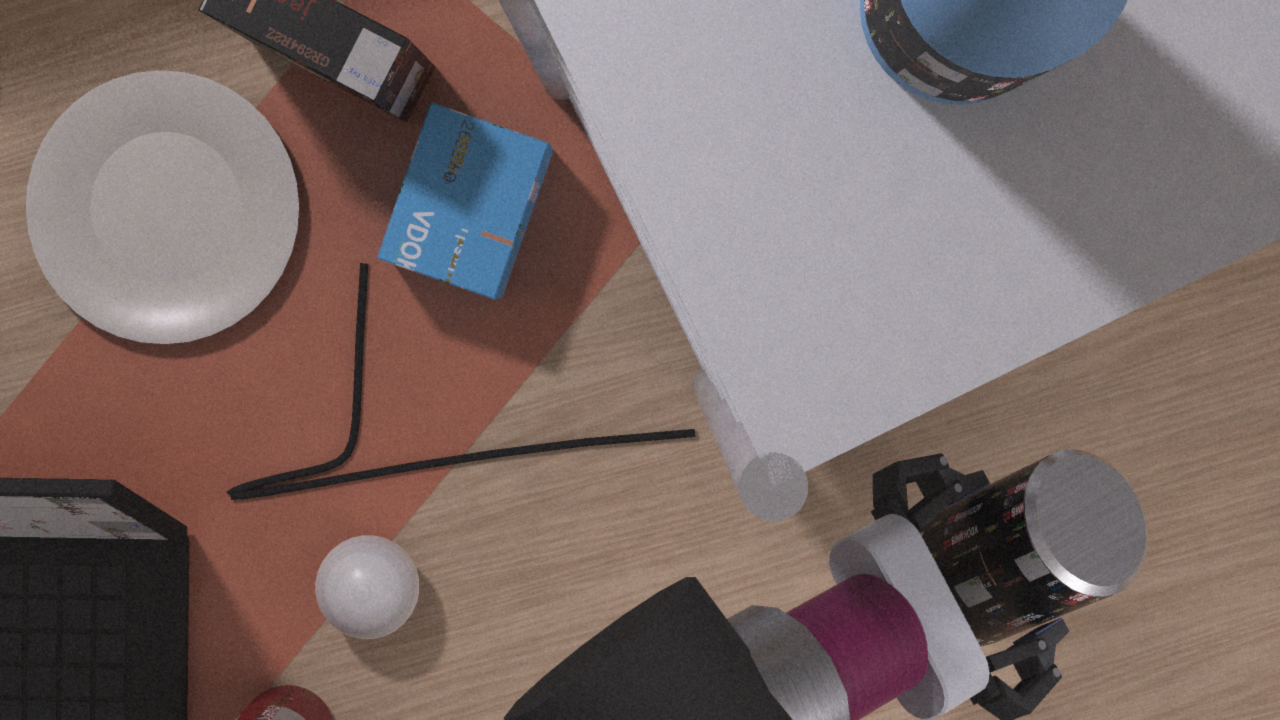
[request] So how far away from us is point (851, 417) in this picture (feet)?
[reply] Roughly 2.4 feet
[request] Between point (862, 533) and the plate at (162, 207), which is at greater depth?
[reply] The plate at (162, 207)
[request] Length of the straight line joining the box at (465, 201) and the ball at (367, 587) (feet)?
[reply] Roughly 0.7 feet
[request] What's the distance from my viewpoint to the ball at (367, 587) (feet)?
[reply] Roughly 4.5 feet
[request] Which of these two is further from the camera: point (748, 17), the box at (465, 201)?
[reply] The box at (465, 201)
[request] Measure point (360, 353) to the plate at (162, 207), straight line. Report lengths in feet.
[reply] Roughly 0.4 feet
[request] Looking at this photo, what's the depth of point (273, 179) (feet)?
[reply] Roughly 4.6 feet
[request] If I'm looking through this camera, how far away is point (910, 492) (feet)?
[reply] Roughly 4.6 feet
